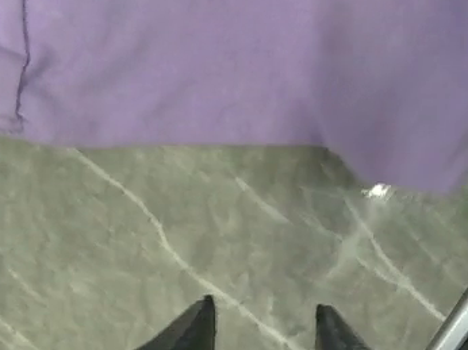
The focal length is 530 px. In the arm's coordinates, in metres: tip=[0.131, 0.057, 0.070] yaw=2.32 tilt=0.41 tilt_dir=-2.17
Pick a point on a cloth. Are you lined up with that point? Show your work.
Cloth: at (376, 43)
Spot straight below the gripper: (289, 219)
Gap right in the image: about 0.029 m
Gap up in the image: about 0.066 m
Image right, in the arm's axes = (cos(yaw), sin(yaw)) = (cos(2.32), sin(2.32)) = (-0.681, 0.732)
Image up, in the arm's axes = (-sin(yaw), cos(yaw)) = (-0.732, -0.681)
Move = gap right * image right + gap up * image up = 0.029 * (-0.681, 0.732) + 0.066 * (-0.732, -0.681) = (-0.068, -0.024) m
New position = tip + move = (0.131, 0.057) + (-0.068, -0.024) = (0.063, 0.033) m
Distance to move = sqrt((-0.068)^2 + (-0.024)^2) = 0.072 m
Lined up (within 0.02 m)? 0.072 >= 0.02, so no
